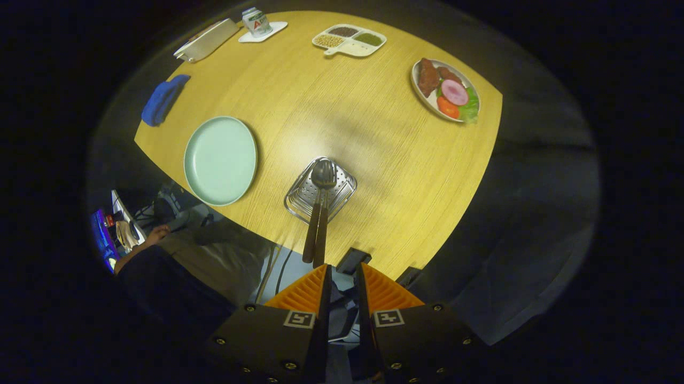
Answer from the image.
What is the distance between the camera and the table at [385, 160]?
Approx. 33.4 cm
Estimate how far point [245, 109] lies from the table at [385, 160] in the physical scene.
Approx. 33.1 cm
Tell me the distance from the viewpoint to point [306, 101].
Approx. 29.7 cm
Camera-to-point [245, 109] range?
Approx. 28.8 cm
